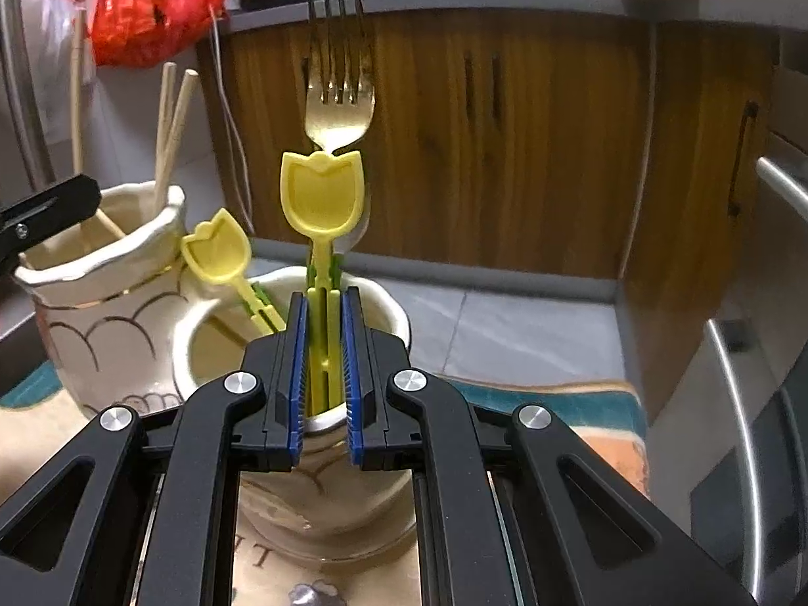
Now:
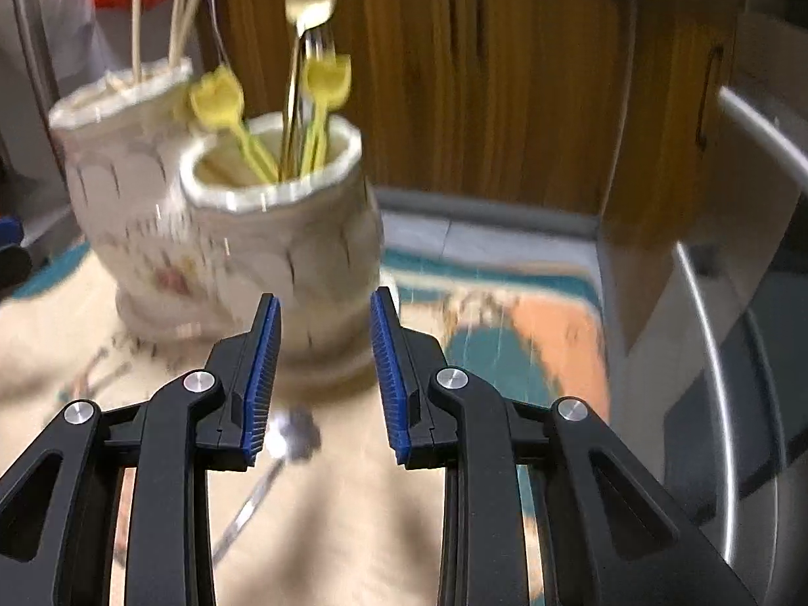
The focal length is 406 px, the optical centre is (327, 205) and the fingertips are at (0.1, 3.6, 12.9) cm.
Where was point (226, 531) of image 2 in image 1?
out of view
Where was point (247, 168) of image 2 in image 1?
[255, 325]
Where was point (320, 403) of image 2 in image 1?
[345, 577]
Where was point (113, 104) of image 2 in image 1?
[87, 263]
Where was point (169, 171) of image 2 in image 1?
[158, 346]
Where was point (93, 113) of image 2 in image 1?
[64, 272]
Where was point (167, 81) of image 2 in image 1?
[149, 229]
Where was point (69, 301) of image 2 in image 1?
[59, 421]
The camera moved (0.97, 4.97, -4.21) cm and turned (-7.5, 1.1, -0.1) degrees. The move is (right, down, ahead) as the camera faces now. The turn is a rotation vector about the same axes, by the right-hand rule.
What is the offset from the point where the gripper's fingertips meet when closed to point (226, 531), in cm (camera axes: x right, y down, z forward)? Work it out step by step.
Match in image 1: out of view, so can't triangulate
Depth by eye ~ 13.4 cm
Right of the camera ~ -4.5 cm
Down from the camera ~ 14.7 cm
Offset = (right, down, depth) - fingertips = (-4.5, 14.7, 13.4) - (0.1, 3.6, 12.9) = (-4.6, 11.1, 0.5) cm
Is that point where the fingertips would close? no
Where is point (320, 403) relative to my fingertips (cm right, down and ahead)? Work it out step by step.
Match in image 1: (345, 577)
Lens distortion: too large to triangulate
Depth by eye ~ 19.6 cm
Right of the camera ~ -0.4 cm
Down from the camera ~ 10.5 cm
Offset = (right, down, depth) - fingertips = (-0.4, 10.5, 19.6) - (0.1, 3.6, 12.9) = (-0.5, 6.9, 6.7) cm
Is that point where the fingertips would close? no
